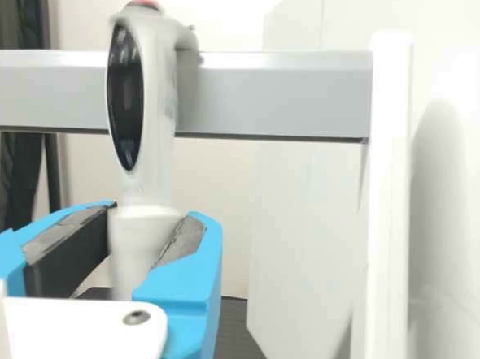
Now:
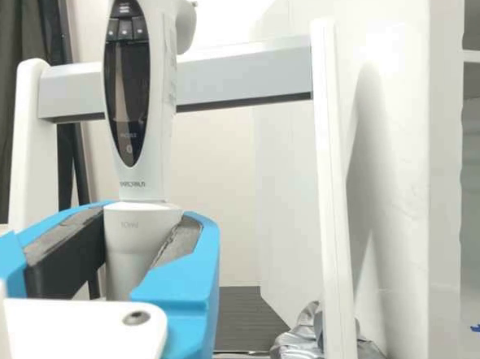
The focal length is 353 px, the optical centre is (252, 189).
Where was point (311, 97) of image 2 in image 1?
[362, 141]
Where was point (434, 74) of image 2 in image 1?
out of view
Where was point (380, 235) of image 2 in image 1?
[431, 332]
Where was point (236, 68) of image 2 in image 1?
[260, 90]
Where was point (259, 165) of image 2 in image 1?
[259, 180]
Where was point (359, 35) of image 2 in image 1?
[433, 57]
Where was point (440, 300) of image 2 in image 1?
out of view
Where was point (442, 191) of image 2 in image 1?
out of view
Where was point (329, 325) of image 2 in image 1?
out of view
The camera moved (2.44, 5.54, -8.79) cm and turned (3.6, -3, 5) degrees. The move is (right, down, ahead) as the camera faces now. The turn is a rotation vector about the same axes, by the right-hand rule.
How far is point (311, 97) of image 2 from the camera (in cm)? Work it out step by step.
Same point in image 1: (362, 141)
Lens distortion: small
Without the rotation = (362, 141) rotated by (-3.6, 3, -5) degrees = (378, 152)
Disparity in x = 378 - 311 = 67 px
Pixels from centre = 378 - 252 = 126 px
Depth = (focal length * move right - pixels from centre * move ahead) / disparity = (353 * 2.44 - 126 * (-8.79)) / 67 = (861.32 - (-1107.54)) / 67 = 1968.86 / 67 = 29.4 cm
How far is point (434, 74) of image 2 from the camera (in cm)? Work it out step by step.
Same point in image 1: out of view, so can't triangulate
Estimated depth: about 24.8 cm
